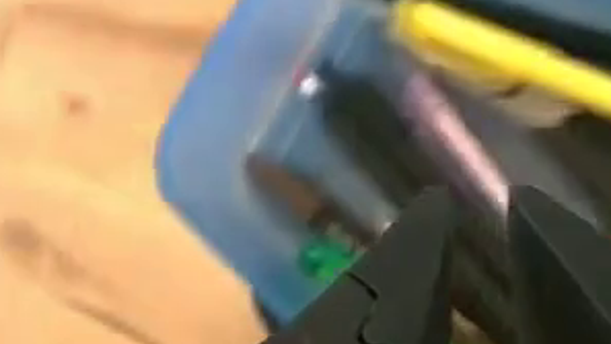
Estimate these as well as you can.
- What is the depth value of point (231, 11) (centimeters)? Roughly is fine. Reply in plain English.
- The camera is separated from point (231, 11) by 28 centimeters.
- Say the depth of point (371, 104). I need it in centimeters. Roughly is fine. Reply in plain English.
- Point (371, 104) sits 23 centimeters from the camera.
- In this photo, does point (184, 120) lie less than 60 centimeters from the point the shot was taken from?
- yes
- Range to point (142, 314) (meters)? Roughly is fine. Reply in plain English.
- The camera is separated from point (142, 314) by 0.29 meters.
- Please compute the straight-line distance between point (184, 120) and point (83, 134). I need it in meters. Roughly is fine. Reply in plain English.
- The distance separating point (184, 120) and point (83, 134) is roughly 0.06 meters.
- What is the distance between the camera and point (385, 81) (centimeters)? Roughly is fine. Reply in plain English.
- In camera coordinates, point (385, 81) has a depth of 23 centimeters.
